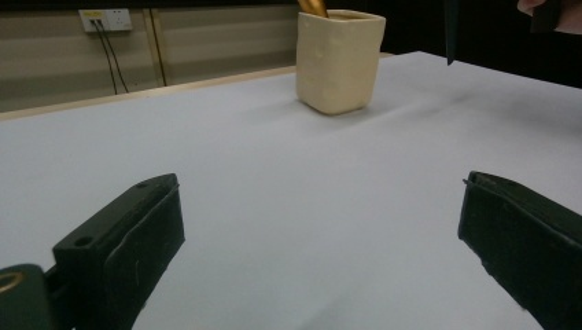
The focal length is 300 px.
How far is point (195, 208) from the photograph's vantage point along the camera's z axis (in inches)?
8.90

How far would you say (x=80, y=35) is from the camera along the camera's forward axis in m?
1.135

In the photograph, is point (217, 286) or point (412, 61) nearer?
point (217, 286)

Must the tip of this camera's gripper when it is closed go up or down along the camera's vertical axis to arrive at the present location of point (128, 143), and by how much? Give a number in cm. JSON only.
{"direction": "up", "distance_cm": 2.9}

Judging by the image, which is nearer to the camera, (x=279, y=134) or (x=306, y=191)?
(x=306, y=191)

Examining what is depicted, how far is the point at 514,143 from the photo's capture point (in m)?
0.331

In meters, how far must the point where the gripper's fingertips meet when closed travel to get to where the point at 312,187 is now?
0.138

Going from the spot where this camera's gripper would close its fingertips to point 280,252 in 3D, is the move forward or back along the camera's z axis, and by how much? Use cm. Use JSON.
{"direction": "forward", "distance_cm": 8.1}

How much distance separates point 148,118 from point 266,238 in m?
0.228

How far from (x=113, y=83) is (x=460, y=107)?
135.9 centimetres

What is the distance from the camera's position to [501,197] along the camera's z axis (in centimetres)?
7.7

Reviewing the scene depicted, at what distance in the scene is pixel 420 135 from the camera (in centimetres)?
33.7

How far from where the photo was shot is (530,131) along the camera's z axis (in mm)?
359

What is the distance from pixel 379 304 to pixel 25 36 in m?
1.426

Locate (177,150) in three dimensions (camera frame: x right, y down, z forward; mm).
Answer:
(-112, -15, 292)

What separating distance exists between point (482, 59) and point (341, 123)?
87.2 cm

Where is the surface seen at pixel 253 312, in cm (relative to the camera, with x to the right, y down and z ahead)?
(-2.1, 7.9, 16.0)

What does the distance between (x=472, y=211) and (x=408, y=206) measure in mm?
155

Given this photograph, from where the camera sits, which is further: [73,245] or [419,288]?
[419,288]

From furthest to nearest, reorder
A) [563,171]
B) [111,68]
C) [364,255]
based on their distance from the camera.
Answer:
[111,68] → [563,171] → [364,255]

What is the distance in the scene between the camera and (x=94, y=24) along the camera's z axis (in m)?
1.138

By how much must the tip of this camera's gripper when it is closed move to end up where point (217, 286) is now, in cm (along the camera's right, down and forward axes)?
(-5.2, 6.3, 5.9)

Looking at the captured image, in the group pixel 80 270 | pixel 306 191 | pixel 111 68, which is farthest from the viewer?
pixel 111 68

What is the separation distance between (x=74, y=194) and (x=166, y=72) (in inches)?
52.75

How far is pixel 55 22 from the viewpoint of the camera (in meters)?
1.077

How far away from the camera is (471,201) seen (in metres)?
0.088

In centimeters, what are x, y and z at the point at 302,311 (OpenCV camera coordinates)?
(0.6, 8.0, 16.2)
